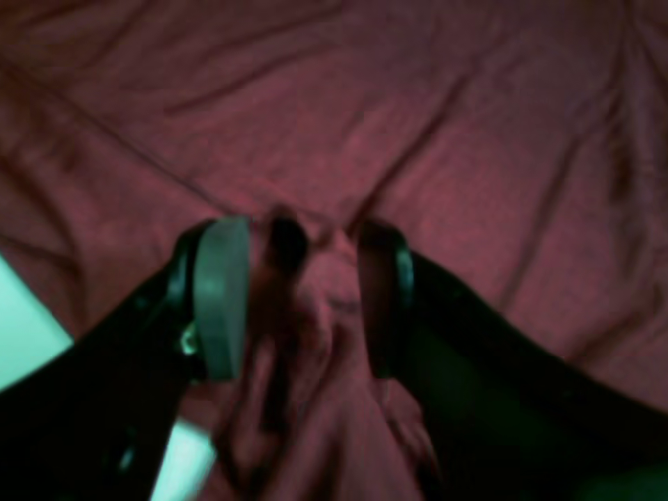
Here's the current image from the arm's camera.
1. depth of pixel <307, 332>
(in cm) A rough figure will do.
17 cm.
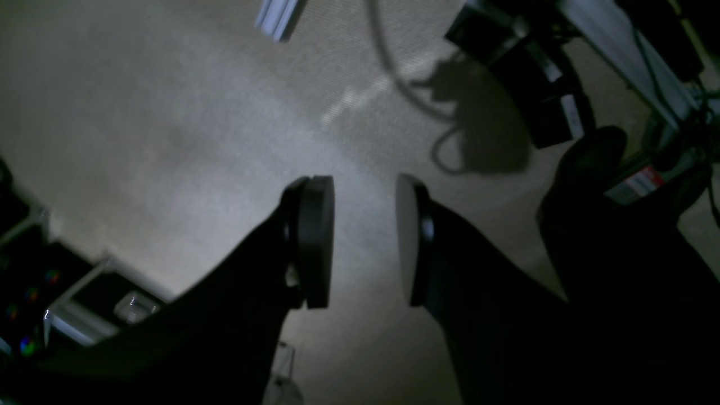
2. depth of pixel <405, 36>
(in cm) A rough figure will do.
19 cm.
